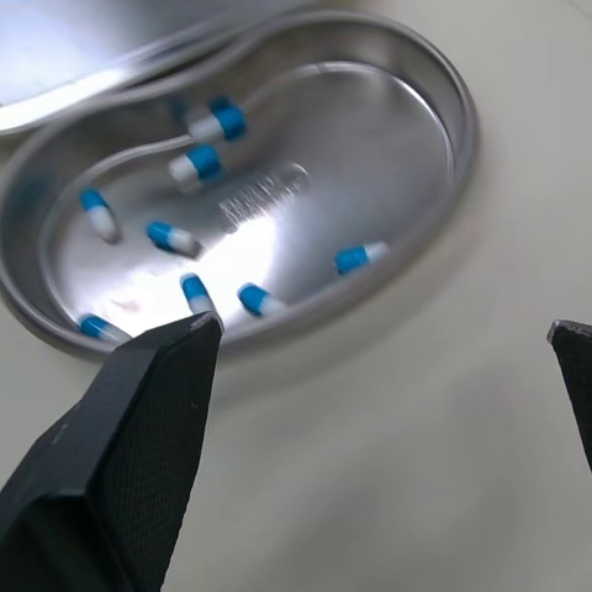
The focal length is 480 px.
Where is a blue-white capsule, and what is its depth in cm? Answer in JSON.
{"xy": [347, 259], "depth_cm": 16.8}
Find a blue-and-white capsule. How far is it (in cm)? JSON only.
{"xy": [100, 215], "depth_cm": 17.6}
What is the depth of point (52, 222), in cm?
17.7
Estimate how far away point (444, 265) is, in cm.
17.3
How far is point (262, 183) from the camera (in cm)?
19.0
